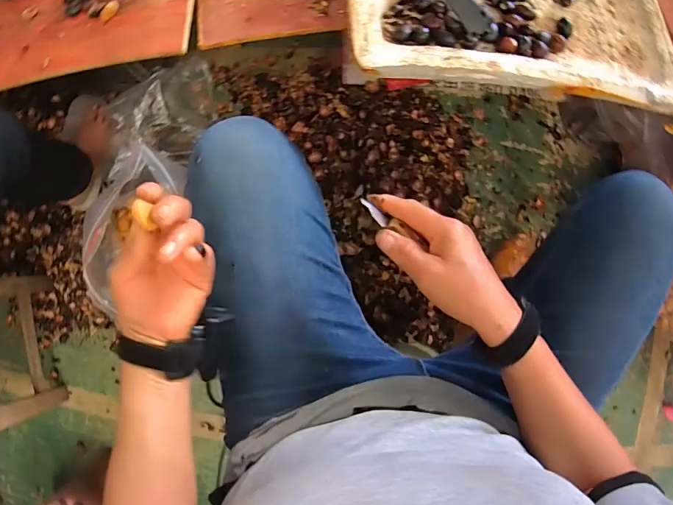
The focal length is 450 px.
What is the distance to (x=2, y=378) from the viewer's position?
0.85 m

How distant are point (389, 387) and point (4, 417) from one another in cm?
70.9

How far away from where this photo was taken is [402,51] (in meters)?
0.45

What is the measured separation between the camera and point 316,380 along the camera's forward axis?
0.45 meters

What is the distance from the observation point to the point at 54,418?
839mm

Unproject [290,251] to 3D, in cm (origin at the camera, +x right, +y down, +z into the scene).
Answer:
(-4.5, -0.1, 44.3)

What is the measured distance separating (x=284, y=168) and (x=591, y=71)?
1.296 feet

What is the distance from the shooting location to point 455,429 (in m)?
0.34

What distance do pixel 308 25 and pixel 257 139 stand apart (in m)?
0.17

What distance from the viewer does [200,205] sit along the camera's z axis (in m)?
0.43

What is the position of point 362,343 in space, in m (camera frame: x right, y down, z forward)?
(0.030, 0.098, 0.486)

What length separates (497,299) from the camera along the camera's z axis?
34.2cm

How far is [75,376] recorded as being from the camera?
850 mm

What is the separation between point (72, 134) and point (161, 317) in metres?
0.68

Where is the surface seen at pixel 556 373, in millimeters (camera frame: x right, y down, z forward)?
(190, 95, 341)

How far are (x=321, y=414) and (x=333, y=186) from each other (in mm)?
485

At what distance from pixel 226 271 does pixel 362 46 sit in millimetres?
278

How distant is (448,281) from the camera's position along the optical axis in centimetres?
34.3
